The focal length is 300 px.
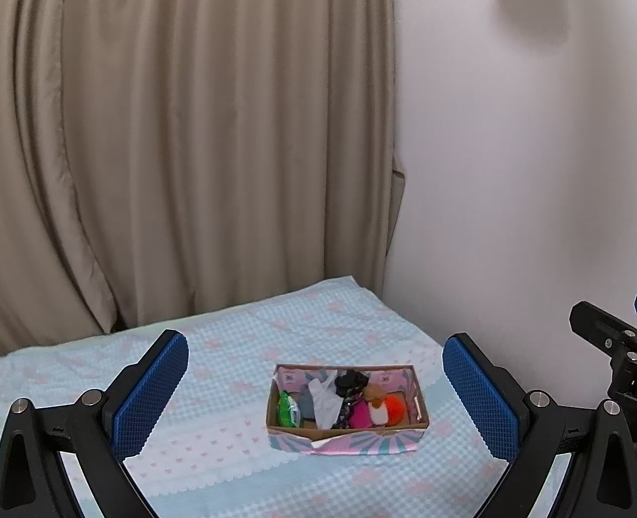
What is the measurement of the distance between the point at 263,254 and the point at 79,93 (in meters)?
0.791

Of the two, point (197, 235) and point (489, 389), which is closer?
point (489, 389)

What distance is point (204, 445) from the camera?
1.734ft

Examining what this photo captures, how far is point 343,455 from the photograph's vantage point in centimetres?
53.1

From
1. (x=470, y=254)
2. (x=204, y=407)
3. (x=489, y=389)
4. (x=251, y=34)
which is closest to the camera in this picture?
(x=489, y=389)

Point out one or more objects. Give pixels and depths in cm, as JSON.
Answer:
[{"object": "white wall", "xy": [538, 168], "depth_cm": 57.6}, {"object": "checked bedspread", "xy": [297, 502], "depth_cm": 43.4}, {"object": "small cardboard box", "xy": [421, 406], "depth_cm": 53.3}, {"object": "orange pom-pom", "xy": [397, 409], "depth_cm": 57.9}, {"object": "green packet", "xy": [288, 409], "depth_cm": 57.2}, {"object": "small brown plush", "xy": [373, 393], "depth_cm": 59.3}]

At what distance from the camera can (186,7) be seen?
0.559m

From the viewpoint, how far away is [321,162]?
0.970 m

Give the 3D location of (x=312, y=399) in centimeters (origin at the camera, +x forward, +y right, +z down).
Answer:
(58.9, -1.1, 29.4)

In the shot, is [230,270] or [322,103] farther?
[230,270]

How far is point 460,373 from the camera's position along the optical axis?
98 millimetres

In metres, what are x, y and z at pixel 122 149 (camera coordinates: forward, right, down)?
(0.685, -0.551, -0.301)

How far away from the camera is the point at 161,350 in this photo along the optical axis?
91mm

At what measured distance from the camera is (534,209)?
2.013 ft

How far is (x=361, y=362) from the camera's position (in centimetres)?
77.4

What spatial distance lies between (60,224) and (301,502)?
864mm

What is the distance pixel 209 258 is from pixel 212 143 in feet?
1.174

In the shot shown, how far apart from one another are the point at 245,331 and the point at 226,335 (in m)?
0.056
